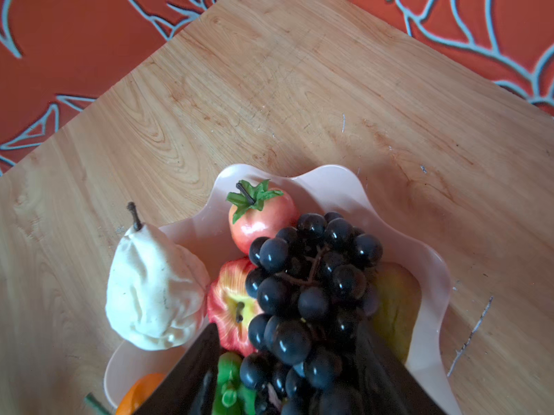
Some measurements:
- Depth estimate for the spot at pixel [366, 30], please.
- 317 mm.
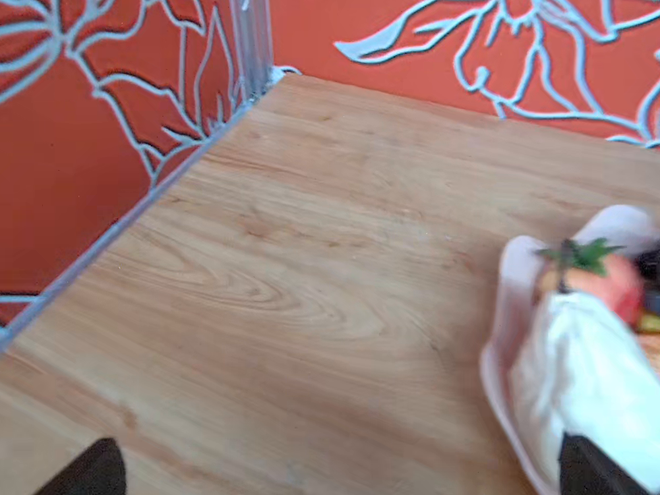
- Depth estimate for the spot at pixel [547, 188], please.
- 437 mm.
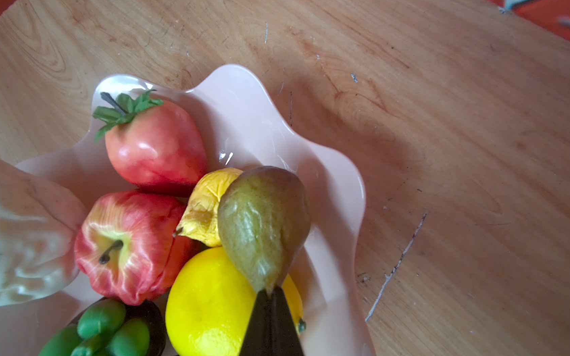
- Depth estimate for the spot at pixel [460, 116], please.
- 199 mm.
